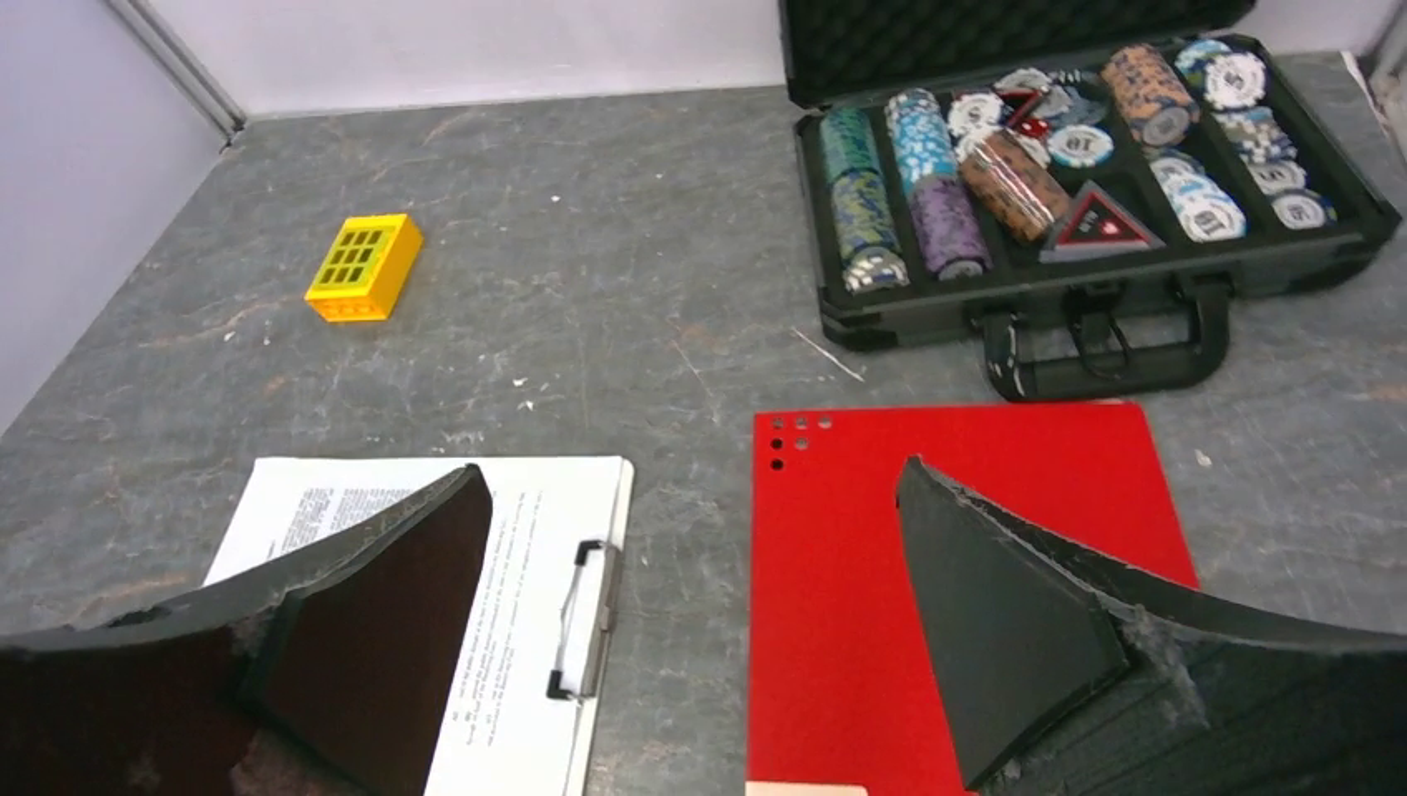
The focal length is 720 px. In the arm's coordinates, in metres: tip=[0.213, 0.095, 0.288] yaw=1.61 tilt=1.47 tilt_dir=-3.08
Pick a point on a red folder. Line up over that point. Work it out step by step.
Red folder: pixel (847, 728)
Where the gripper would land: (806, 709)
Offset right in the image ~ 0.020 m
Offset up in the image ~ -0.010 m
Image right, in the arm's axes = (cos(yaw), sin(yaw)) = (cos(1.61), sin(1.61)) = (-0.039, 0.999)
Image up, in the arm's axes = (-sin(yaw), cos(yaw)) = (-0.999, -0.039)
Move = offset right * image right + offset up * image up = 0.020 * (-0.039, 0.999) + (-0.010) * (-0.999, -0.039) = (0.009, 0.020) m
New position = tip + move = (0.213, 0.095) + (0.009, 0.020) = (0.222, 0.115) m
Length of the move = sqrt(0.009**2 + 0.020**2) = 0.022 m
Lined up before the move (within 0.02 m)? 0.022 >= 0.02, so no
